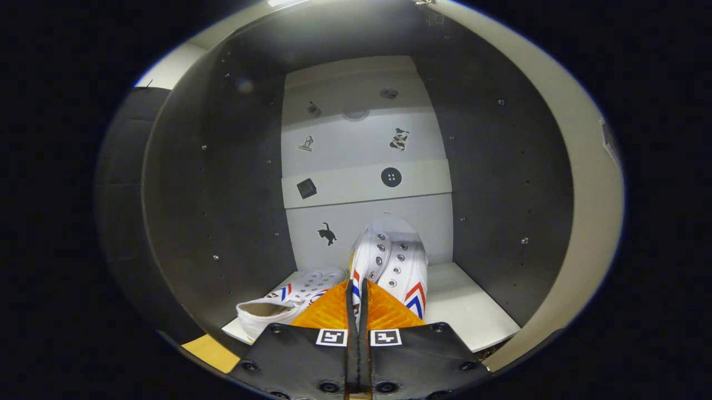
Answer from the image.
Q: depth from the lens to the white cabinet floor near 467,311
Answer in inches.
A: 6.7 inches.
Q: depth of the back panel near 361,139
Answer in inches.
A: 13.3 inches.
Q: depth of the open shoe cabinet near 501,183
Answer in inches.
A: 6.7 inches.
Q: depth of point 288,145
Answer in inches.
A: 14.1 inches.
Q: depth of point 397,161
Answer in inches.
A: 13.1 inches.
